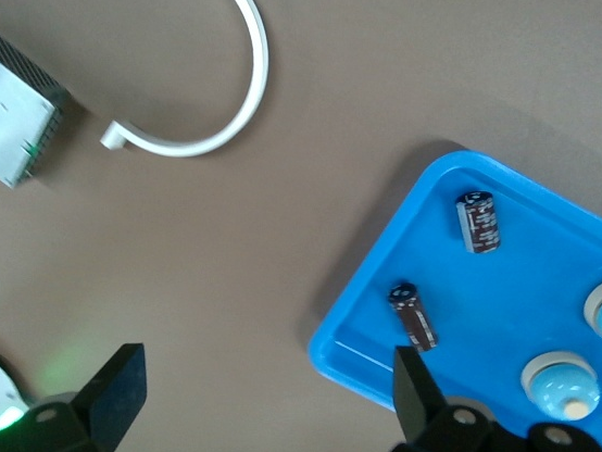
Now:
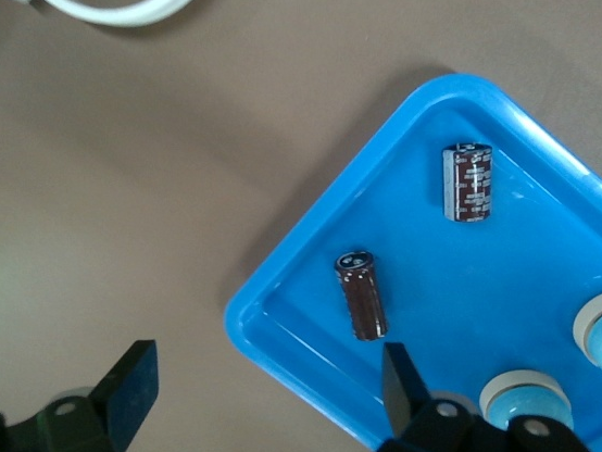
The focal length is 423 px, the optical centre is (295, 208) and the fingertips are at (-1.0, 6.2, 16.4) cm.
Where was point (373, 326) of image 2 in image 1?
[426, 339]
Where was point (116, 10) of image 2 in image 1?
[193, 143]
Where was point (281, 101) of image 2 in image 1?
[325, 184]
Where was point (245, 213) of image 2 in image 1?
[309, 270]
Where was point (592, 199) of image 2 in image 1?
[573, 219]
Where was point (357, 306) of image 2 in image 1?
[411, 326]
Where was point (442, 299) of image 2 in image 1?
[476, 308]
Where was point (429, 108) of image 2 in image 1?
[440, 178]
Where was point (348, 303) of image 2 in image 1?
[404, 325]
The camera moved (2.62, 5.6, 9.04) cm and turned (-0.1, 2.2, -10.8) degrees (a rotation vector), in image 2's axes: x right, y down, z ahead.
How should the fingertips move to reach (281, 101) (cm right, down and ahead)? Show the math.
In image 1: (325, 184)
Lens distortion: small
Without the rotation = (325, 184) rotated by (0.1, -2.2, 10.8) degrees = (313, 188)
Disparity in y = 188 - 101 = 87 px
Pixels from centre = 188 - 208 = -20 px
Depth = (focal length × move down - pixels from centre × move ahead) / disparity = (423 × 5.6 - (-20) × 9.04) / 87 = (2368.8 - (-180.8)) / 87 = 2549.6 / 87 = 29.3 cm
Right of the camera = (x - centre x) × depth / focal length = (281 - 295) × 29.3 / 423 = -1.0 cm
Down from the camera = (y - centre y) × depth / focal length = (101 - 208) × 29.3 / 423 = -7.4 cm
Offset = (right, down, depth) - fingertips = (-1.0, -7.4, 29.3) - (-1.0, 6.2, 16.4) = (0.0, -13.6, 12.9) cm
Would the fingertips close on that exact spot? no
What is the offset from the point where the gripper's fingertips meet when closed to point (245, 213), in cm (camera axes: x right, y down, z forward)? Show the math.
In image 1: (309, 270)
Lens distortion: small
Without the rotation = (309, 270) rotated by (0.1, -2.2, 10.8) degrees = (281, 269)
Disparity in y = 269 - 213 = 56 px
Pixels from centre = 269 - 208 = 61 px
Depth = (focal length × move down - pixels from centre × move ahead) / disparity = (423 × 5.6 - 61 × 9.04) / 56 = (2368.8 - 551.44) / 56 = 1817.36 / 56 = 32.5 cm
Right of the camera = (x - centre x) × depth / focal length = (245 - 295) × 32.5 / 423 = -3.8 cm
Down from the camera = (y - centre y) × depth / focal length = (213 - 208) × 32.5 / 423 = 0.4 cm
Offset = (right, down, depth) - fingertips = (-3.8, 0.4, 32.5) - (-1.0, 6.2, 16.4) = (-2.8, -5.8, 16.1) cm
Would the fingertips close on that exact spot? no
